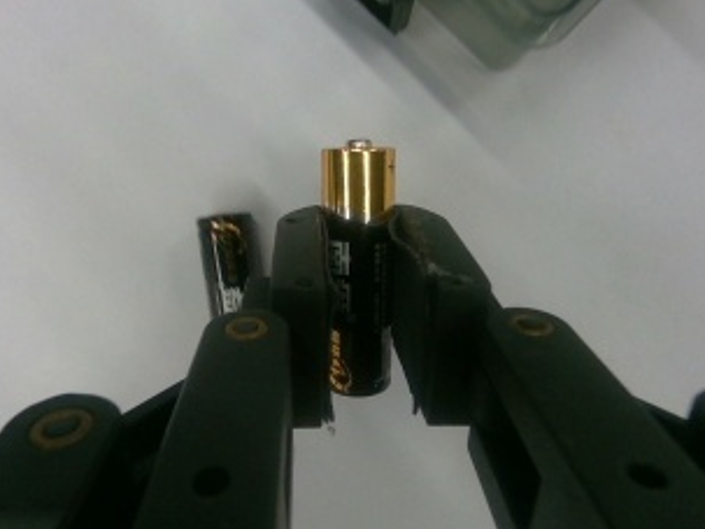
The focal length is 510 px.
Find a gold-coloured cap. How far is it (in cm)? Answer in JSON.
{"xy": [357, 164], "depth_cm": 9.4}
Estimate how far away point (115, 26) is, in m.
0.132
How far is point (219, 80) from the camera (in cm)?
13.0
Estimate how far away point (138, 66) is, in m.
0.132
